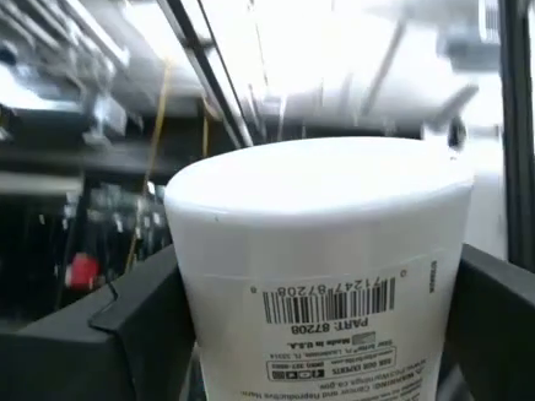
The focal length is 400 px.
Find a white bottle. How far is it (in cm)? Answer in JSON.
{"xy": [319, 221], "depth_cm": 6.4}
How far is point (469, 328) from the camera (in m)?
0.09
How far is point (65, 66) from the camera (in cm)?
385.0
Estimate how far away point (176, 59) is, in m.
3.80
